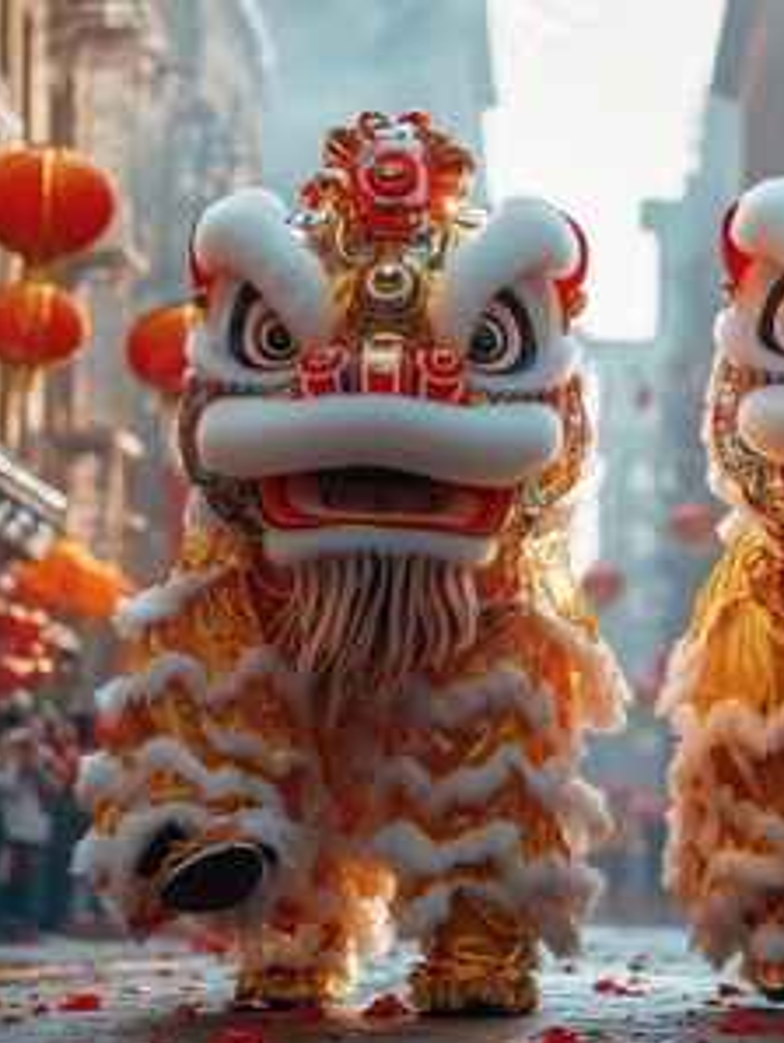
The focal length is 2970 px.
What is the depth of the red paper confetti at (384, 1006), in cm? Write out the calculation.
Opposite edges: (362, 1015), (408, 1005)
True size ≈ 14.5 cm
Apparent size = √((408 − 362)² + (1015 − 1005)²) = 47 px
Depth = focal length × true size ÷ apparent size = 2970 × 14.5 ÷ 47 = 916.3 cm
